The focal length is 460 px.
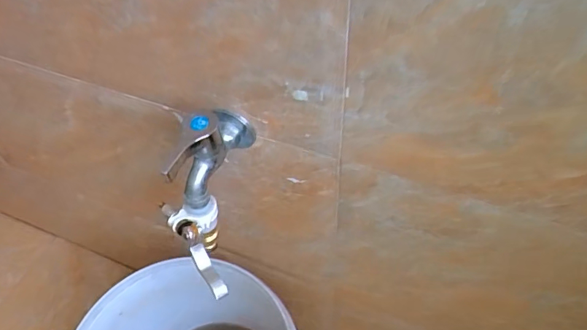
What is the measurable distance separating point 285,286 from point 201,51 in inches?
16.73

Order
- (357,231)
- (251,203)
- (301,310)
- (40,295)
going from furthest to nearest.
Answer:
(40,295) > (301,310) > (251,203) > (357,231)

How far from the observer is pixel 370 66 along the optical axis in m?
0.30

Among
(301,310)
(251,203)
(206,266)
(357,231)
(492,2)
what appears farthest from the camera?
(301,310)

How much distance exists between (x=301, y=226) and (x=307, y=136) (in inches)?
6.37

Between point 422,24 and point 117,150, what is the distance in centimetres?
41.3

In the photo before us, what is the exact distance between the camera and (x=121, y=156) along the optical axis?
0.56 m

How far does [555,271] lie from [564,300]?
4.6cm

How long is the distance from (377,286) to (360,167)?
8.77 inches

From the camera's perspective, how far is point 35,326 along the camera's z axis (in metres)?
0.91

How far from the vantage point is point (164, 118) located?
1.503ft

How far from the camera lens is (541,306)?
431 millimetres

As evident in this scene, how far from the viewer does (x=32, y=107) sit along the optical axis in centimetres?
55.8

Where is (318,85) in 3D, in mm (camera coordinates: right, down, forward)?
(18, -57, 331)

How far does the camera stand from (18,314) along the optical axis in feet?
3.04

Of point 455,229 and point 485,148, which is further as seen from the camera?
point 455,229

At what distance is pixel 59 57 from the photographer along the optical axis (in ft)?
1.48

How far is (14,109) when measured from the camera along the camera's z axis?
0.59 m

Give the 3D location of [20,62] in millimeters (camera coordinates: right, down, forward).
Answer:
(-292, -109, 491)

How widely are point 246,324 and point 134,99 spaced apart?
466 millimetres

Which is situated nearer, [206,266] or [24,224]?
[206,266]

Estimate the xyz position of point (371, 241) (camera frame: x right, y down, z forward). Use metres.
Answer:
(0.081, 0.079, 0.472)

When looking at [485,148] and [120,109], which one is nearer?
[485,148]
